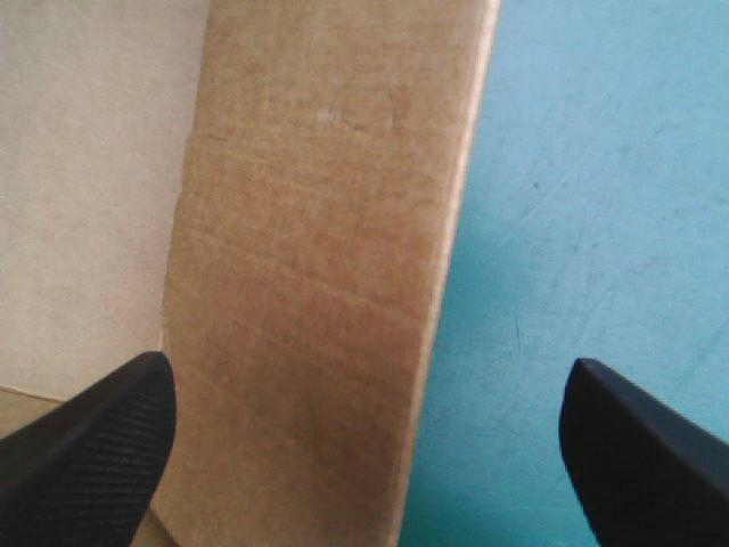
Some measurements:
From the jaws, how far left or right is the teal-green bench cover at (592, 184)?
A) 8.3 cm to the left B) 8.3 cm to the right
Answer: B)
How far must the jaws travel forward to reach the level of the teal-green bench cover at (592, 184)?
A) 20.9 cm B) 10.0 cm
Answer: B)
